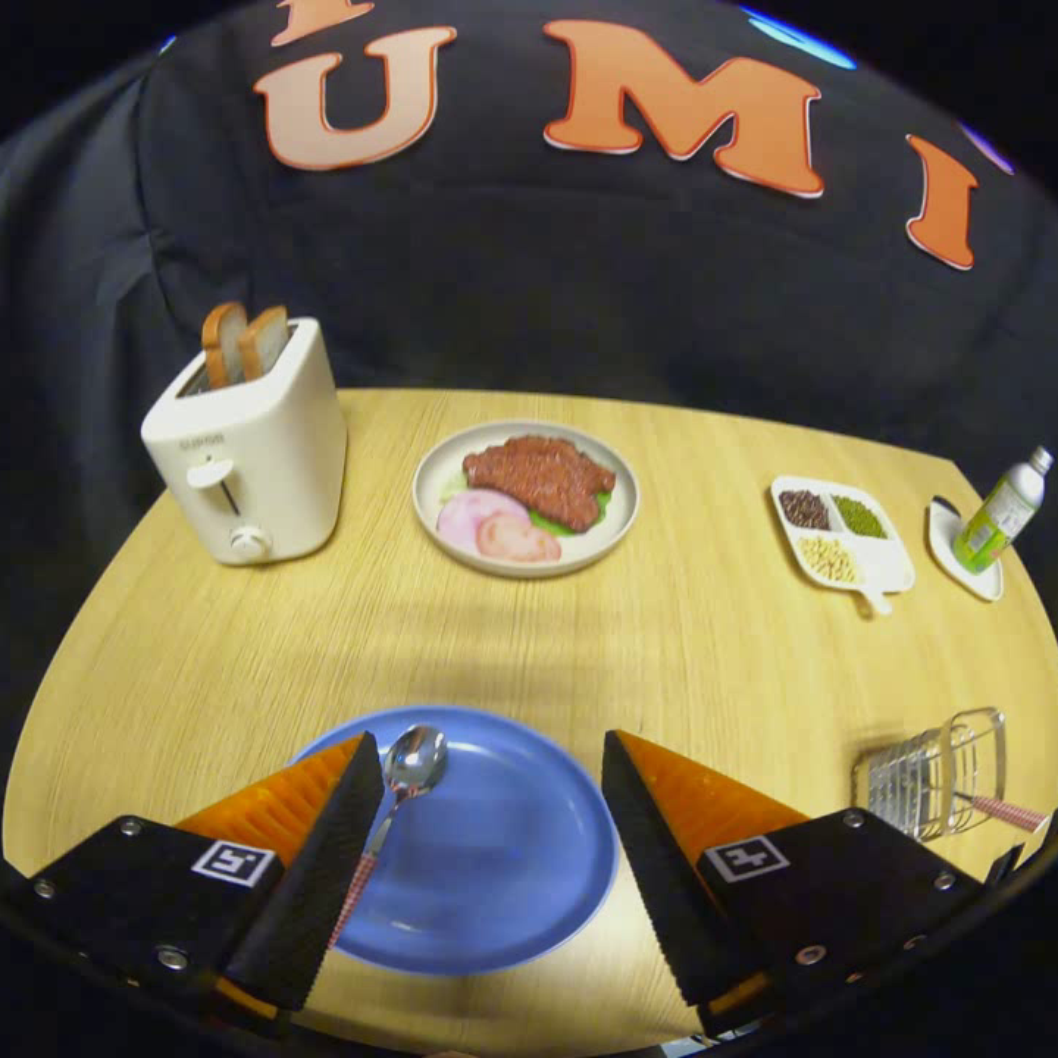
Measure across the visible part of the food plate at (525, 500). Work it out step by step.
Physical span ≈ 20.7 cm
Edges: (413, 498), (638, 498)
Apparent span = 638 - 413 = 225 px
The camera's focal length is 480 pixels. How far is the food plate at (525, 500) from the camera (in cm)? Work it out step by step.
Distance from the camera = focal length * physical span / apparent span = 480 * 20.7 / 225 = 44.2 cm
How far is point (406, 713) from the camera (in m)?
0.270
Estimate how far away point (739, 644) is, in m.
0.332
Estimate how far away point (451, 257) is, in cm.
53.5
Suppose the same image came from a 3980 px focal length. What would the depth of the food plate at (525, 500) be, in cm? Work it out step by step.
Distance from the camera = focal length * physical span / apparent span = 3980 * 20.7 / 225 = 366.2 cm
